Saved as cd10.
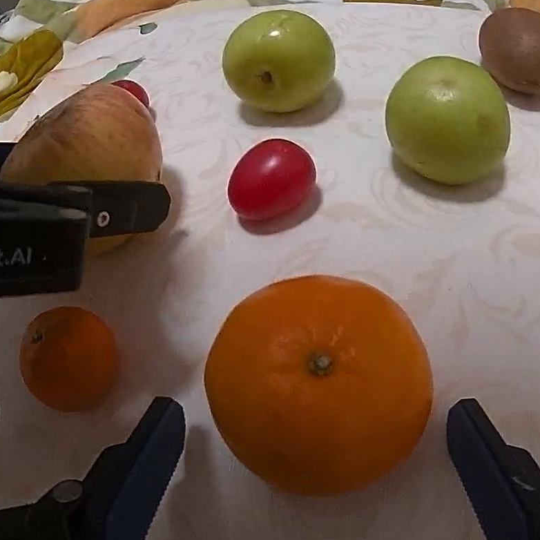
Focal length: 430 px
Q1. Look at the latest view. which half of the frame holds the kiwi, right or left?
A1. right

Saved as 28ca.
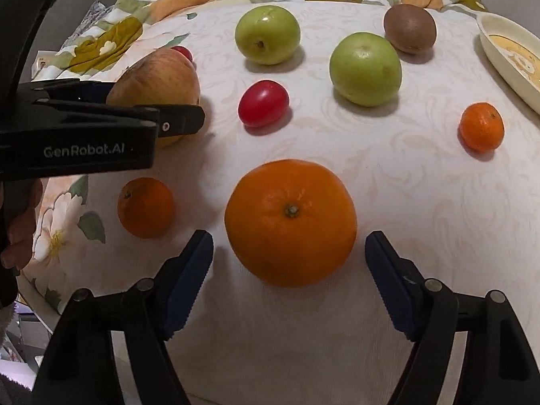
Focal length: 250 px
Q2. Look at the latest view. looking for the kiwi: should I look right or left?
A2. right

